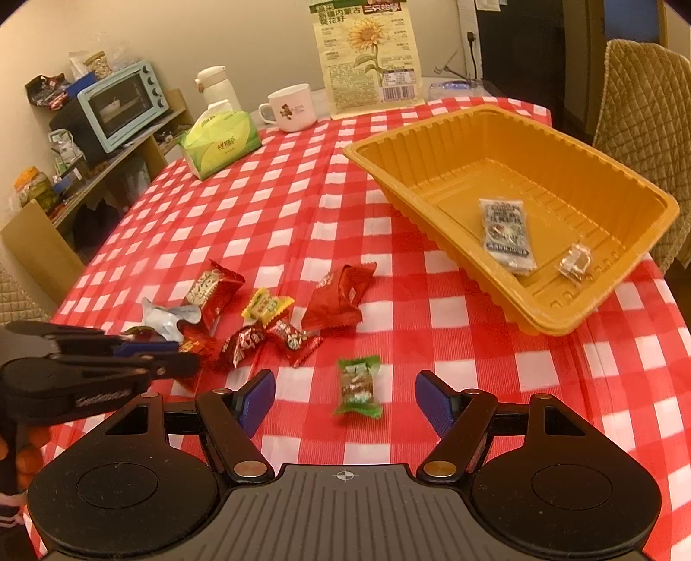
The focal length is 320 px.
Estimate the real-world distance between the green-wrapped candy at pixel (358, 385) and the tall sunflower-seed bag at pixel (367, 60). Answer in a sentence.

The green-wrapped candy at pixel (358, 385) and the tall sunflower-seed bag at pixel (367, 60) are 23.3 inches apart.

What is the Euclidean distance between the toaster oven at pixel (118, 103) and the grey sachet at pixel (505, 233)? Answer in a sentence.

A string stretched from the toaster oven at pixel (118, 103) to the grey sachet at pixel (505, 233) would measure 56.8 inches.

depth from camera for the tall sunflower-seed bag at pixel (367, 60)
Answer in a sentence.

The estimated depth of the tall sunflower-seed bag at pixel (367, 60) from the camera is 19.5 inches.

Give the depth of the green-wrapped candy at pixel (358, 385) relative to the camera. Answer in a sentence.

Measured from the camera, the green-wrapped candy at pixel (358, 385) is 7.7 inches away.

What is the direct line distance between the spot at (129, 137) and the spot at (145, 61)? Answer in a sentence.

The spot at (129, 137) and the spot at (145, 61) sit about 15.4 inches from each other.

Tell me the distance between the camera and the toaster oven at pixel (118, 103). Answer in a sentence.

The camera depth at the toaster oven at pixel (118, 103) is 35.1 inches.

